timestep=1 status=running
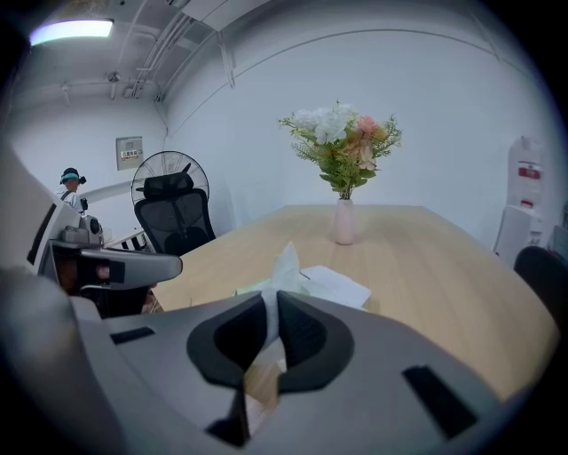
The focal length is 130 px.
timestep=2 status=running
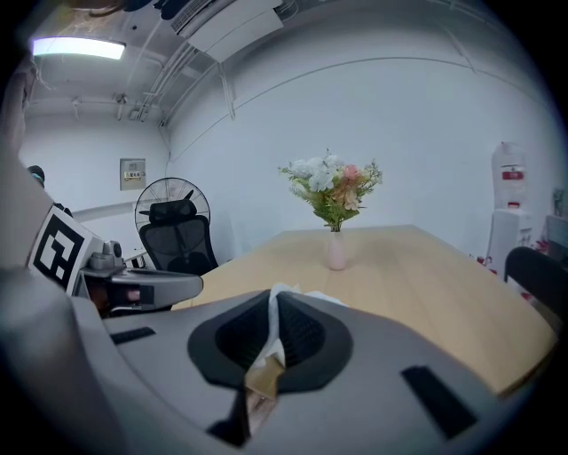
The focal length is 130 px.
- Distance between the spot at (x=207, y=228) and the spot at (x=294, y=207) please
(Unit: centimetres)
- It comes to 73.2 cm.
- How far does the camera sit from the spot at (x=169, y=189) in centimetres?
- The depth is 103.5 cm.
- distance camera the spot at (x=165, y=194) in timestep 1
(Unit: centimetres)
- Depth: 73.6 cm.
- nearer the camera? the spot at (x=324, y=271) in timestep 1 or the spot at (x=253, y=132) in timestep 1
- Should be the spot at (x=324, y=271) in timestep 1.
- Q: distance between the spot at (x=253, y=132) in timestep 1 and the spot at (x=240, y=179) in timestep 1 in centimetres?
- Approximately 44.3 cm.
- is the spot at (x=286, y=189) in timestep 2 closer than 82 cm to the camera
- No.
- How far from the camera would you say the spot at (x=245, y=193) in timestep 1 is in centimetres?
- About 126.0 cm.
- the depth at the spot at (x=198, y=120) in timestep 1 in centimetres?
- It's 126.3 cm away.
